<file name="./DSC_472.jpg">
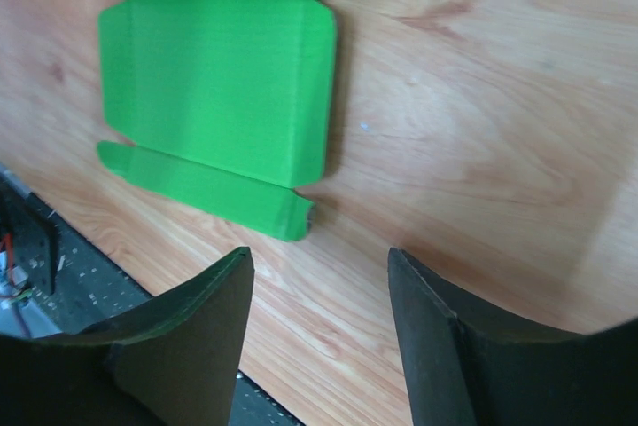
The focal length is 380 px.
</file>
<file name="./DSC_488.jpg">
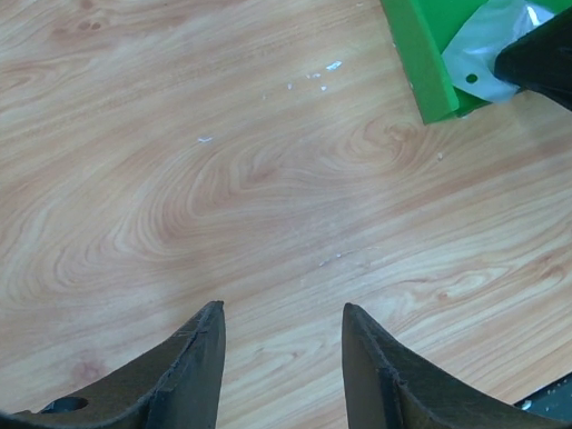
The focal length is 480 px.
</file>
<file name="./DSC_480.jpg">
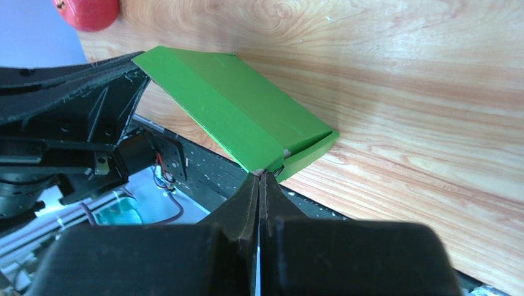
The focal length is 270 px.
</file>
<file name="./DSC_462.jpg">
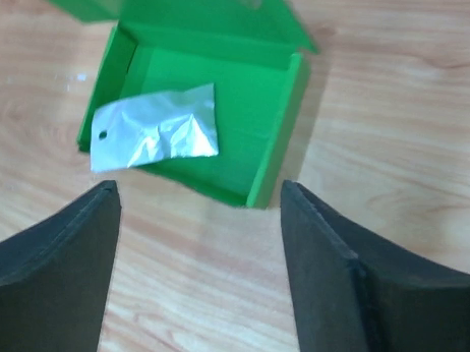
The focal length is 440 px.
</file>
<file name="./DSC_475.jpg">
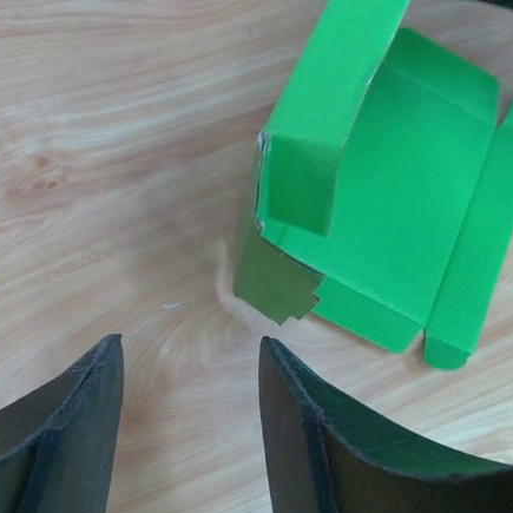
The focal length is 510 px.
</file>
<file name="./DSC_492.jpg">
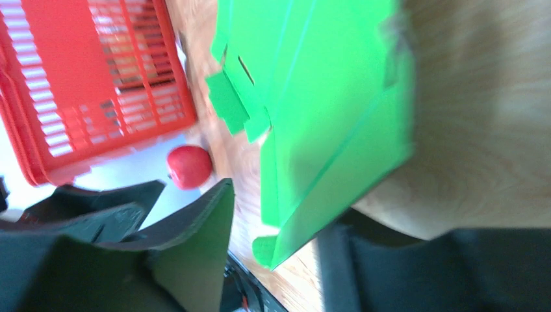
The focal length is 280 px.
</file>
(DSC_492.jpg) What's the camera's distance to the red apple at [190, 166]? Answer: Around 45.1 cm
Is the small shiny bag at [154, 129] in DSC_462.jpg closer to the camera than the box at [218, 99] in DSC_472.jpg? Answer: No
